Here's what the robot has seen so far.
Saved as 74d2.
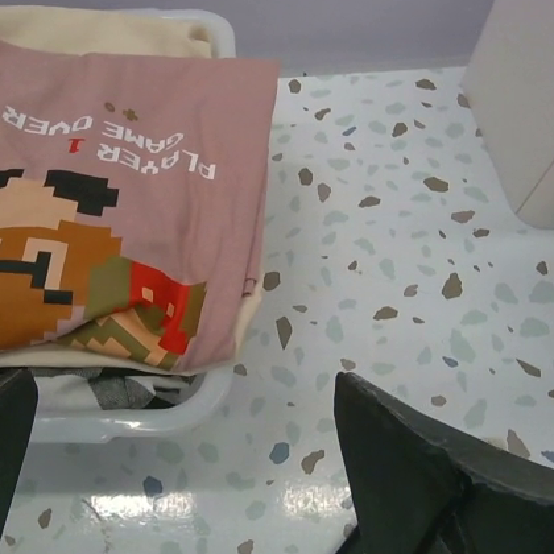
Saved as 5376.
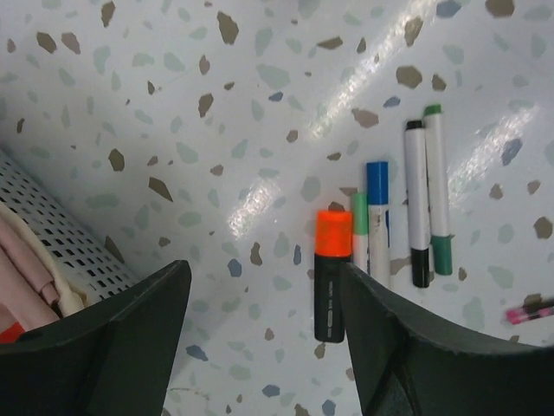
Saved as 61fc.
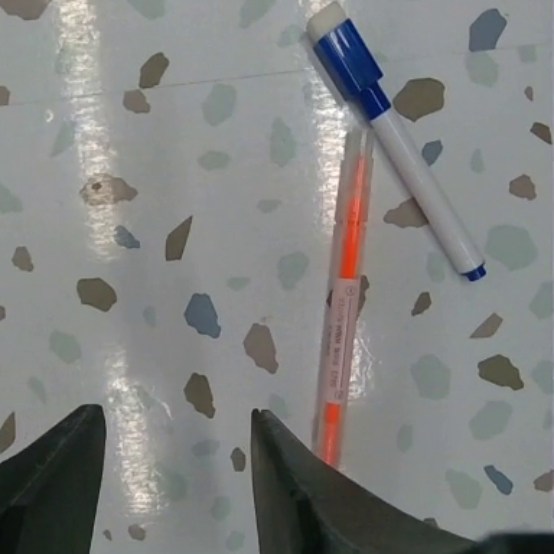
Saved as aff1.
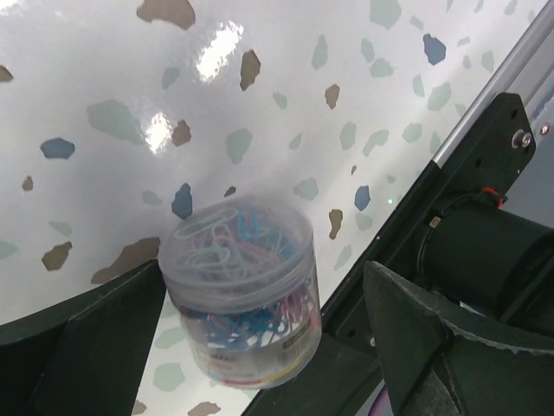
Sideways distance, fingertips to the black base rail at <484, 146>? right by 0.143 metres
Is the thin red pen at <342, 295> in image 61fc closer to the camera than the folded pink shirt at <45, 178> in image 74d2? yes
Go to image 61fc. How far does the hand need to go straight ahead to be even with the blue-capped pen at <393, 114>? 0.106 metres
